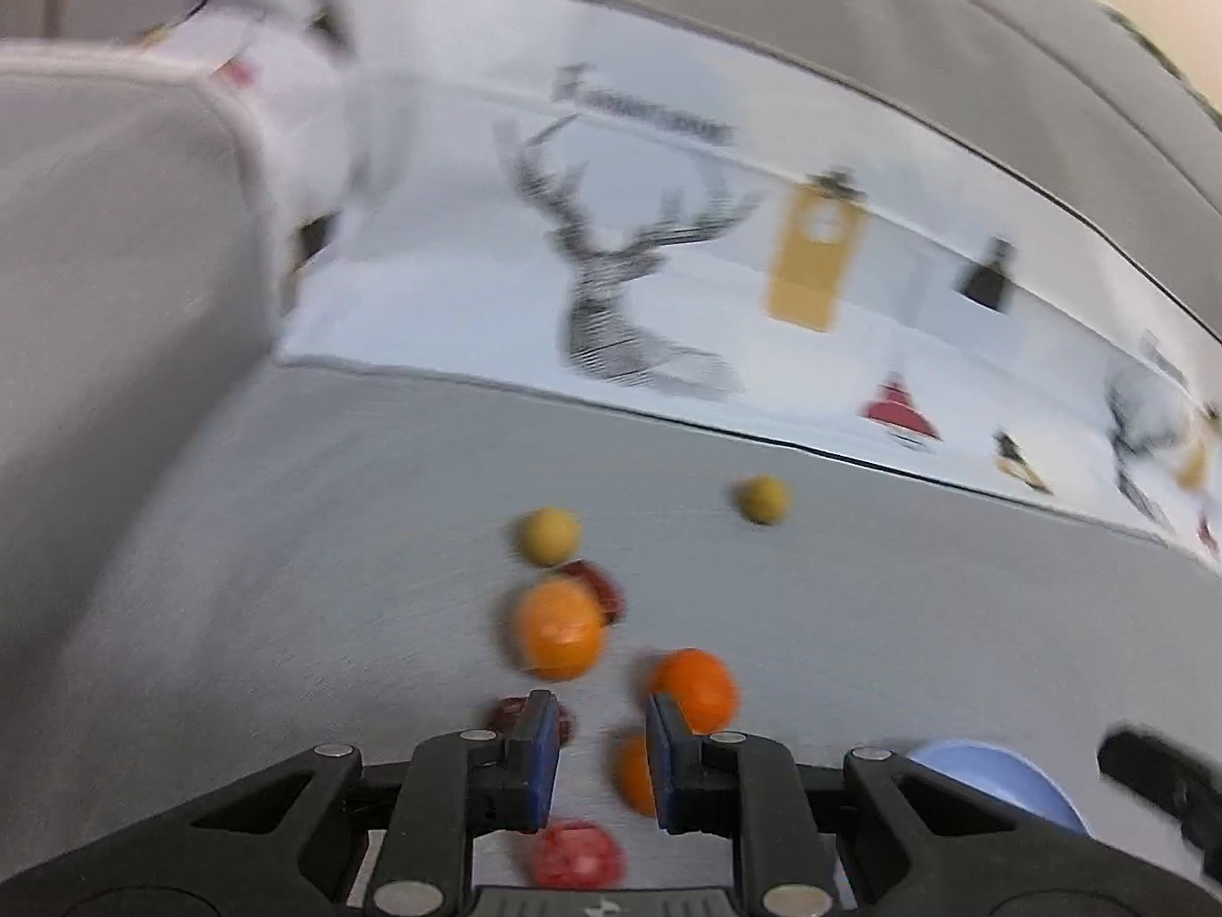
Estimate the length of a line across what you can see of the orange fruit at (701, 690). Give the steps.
Actual size ≈ 3.8 cm
Endpoints: (665, 658), (731, 718)
Size in pixels = √((731 - 665)² + (718 - 658)²) = 89 px
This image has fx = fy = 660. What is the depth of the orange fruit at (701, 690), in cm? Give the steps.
Depth = focal length · actual size / size in pixels = 660 · 3.8 / 89 = 28.2 cm
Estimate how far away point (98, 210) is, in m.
0.16
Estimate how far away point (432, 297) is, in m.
0.41
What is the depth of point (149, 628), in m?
0.23
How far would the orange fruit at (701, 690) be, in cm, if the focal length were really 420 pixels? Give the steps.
Depth = focal length · actual size / size in pixels = 420 · 3.8 / 89 = 17.9 cm
